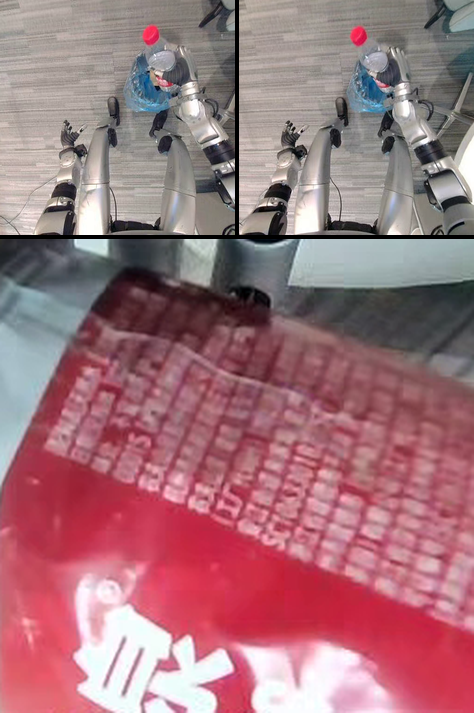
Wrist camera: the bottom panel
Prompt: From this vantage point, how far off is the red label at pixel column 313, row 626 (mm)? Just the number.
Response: 75

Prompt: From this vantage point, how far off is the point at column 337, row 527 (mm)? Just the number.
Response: 78

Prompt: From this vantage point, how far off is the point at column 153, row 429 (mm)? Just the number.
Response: 76

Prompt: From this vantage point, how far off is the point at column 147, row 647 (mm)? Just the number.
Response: 73

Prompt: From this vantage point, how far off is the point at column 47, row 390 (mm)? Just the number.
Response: 77

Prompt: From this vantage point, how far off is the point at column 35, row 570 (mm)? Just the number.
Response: 72

